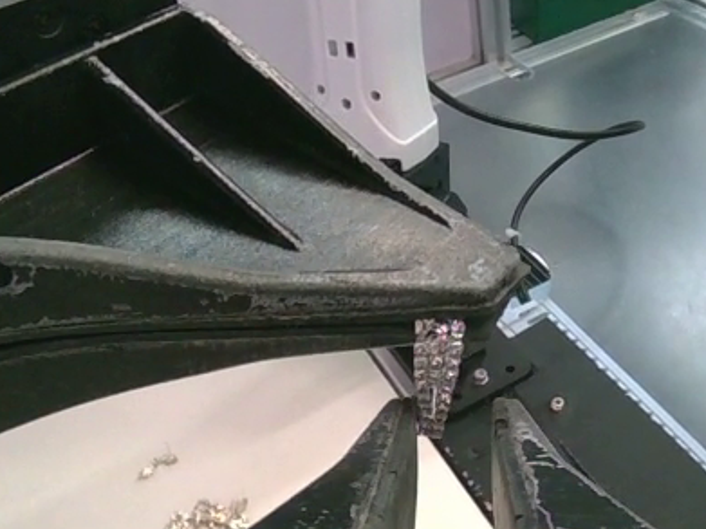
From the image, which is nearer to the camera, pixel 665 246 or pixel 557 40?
pixel 665 246

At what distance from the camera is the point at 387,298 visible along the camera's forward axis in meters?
0.12

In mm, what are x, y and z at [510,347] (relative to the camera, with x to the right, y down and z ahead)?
(107, 56, 515)

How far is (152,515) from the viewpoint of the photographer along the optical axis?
0.48 meters

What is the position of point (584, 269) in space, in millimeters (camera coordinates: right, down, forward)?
(174, 4, 567)

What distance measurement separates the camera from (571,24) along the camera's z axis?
848mm

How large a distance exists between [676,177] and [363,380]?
32.0cm

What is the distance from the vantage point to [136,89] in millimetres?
147

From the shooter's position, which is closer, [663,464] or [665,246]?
[663,464]

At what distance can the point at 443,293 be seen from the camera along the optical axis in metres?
0.12

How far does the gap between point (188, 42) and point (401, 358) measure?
401mm

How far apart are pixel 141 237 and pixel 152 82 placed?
33 mm

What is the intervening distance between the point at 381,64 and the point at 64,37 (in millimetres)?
287

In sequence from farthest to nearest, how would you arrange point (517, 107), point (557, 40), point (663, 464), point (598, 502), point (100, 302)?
point (557, 40) → point (517, 107) → point (663, 464) → point (100, 302) → point (598, 502)

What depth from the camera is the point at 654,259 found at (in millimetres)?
560

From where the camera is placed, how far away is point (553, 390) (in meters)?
0.48

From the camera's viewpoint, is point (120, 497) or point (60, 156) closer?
point (60, 156)

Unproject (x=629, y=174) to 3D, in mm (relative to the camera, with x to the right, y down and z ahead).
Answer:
(237, -78, 645)

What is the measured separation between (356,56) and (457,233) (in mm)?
300

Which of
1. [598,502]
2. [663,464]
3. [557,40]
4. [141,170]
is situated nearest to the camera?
[598,502]

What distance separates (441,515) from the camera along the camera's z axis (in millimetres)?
440

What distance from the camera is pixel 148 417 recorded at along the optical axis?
1.800ft

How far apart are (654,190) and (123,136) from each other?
22.08 inches
